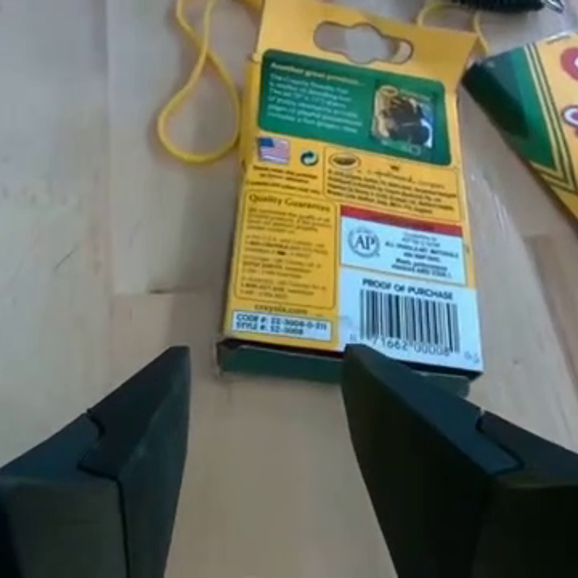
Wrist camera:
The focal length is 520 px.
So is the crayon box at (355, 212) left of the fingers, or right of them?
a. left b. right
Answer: b. right
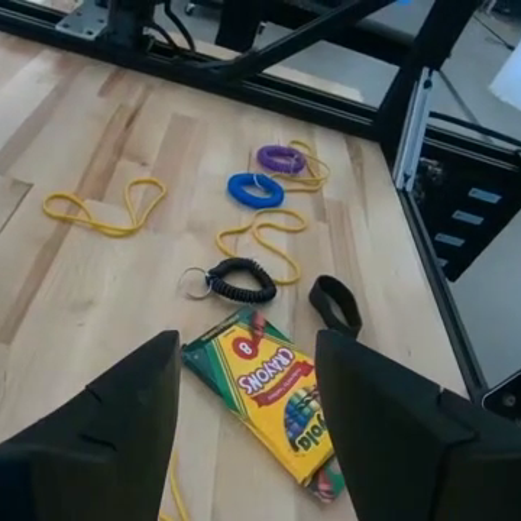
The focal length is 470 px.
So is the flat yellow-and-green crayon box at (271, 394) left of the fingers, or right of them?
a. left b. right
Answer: b. right
